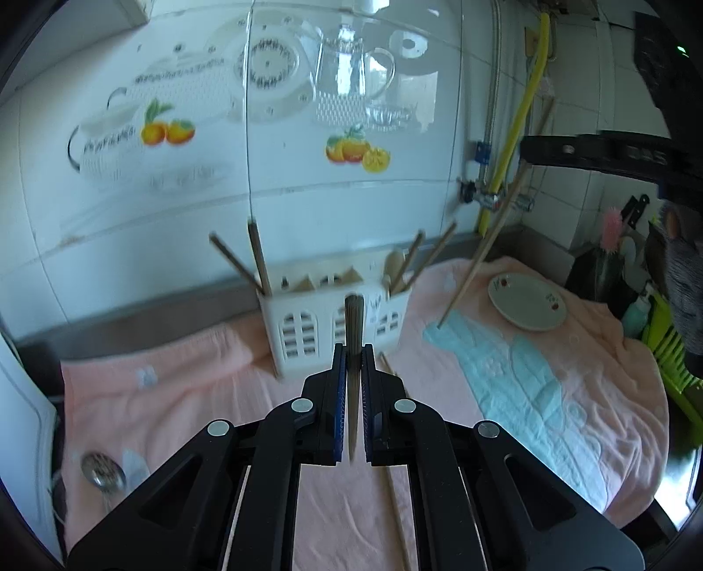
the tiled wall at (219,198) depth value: 28.1cm.
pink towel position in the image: (184,395)
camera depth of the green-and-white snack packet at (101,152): Not in the image.
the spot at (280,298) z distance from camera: 26.9cm.
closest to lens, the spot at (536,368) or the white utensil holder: The white utensil holder.
